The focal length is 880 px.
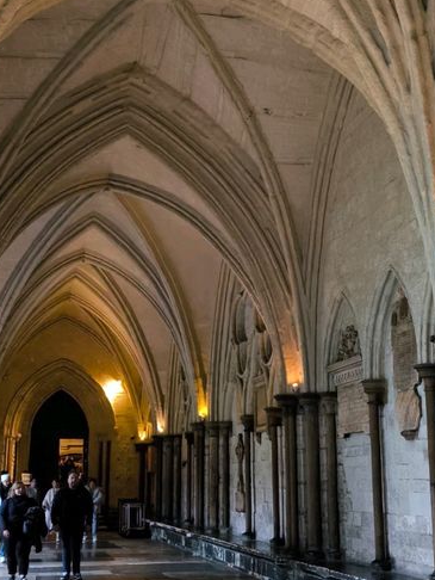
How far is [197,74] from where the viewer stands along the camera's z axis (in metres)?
10.8

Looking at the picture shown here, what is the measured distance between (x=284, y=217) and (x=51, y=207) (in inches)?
162

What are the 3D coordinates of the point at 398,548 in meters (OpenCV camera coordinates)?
(1.88, 2.68, 9.20)

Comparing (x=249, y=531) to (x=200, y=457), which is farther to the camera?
(x=200, y=457)

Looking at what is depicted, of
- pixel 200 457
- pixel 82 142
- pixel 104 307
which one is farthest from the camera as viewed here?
pixel 104 307

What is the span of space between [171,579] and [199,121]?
5.91m

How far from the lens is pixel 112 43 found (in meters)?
10.5

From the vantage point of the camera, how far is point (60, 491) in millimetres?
10301

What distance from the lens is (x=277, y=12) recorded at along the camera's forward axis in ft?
27.7

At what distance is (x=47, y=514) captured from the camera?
14.6 m

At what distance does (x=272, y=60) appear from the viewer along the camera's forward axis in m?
10.3

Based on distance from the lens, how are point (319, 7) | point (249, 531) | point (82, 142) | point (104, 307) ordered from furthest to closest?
point (104, 307) > point (249, 531) > point (82, 142) > point (319, 7)

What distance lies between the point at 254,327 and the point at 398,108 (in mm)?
8373

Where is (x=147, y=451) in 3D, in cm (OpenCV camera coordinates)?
(-192, 441, 2409)

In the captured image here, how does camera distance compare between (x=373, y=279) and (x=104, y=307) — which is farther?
(x=104, y=307)

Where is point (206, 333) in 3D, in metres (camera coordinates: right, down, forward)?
(-0.21, 0.86, 17.54)

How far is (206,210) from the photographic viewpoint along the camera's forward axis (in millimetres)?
13266

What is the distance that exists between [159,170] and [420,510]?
660cm

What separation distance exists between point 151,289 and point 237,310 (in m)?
2.20

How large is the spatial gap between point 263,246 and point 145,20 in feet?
11.4

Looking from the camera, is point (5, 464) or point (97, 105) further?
point (5, 464)

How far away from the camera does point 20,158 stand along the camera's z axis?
37.7 feet

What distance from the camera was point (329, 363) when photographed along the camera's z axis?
1131 cm
